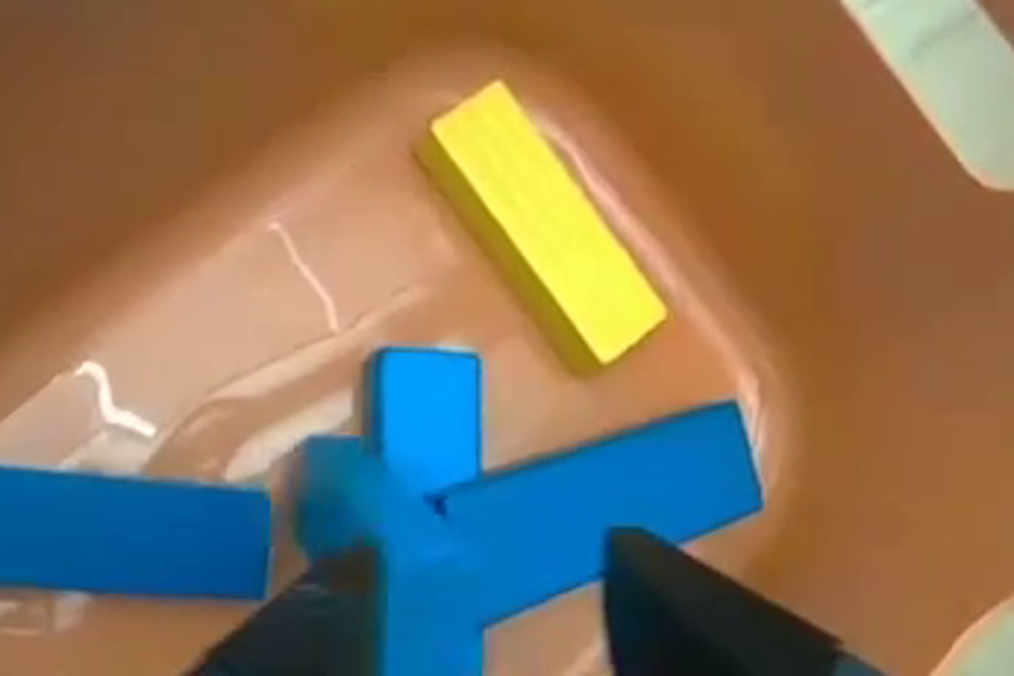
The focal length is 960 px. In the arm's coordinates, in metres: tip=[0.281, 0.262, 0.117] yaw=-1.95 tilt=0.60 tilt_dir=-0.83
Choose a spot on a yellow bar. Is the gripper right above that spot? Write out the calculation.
Yellow bar: pixel (542, 227)
Going straight down, the gripper lands at: (301, 598)
Gap right in the picture ≈ 0.055 m
Gap up in the picture ≈ 0.089 m
Picture right, in the arm's axes = (cos(yaw), sin(yaw)) = (cos(-1.95), sin(-1.95)) = (-0.370, -0.929)
Picture up, in the arm's axes = (-sin(yaw), cos(yaw)) = (0.929, -0.370)
Move = gap right × picture right + gap up × picture up = 0.055 × (-0.370, -0.929) + 0.089 × (0.929, -0.370) = (0.062, -0.084) m
New position = tip + move = (0.281, 0.262) + (0.062, -0.084) = (0.343, 0.178) m
Length of the move = √(0.062² + (-0.084)²) = 0.104 m
Lined up (within 0.02 m)? 0.104 ≥ 0.02, so no
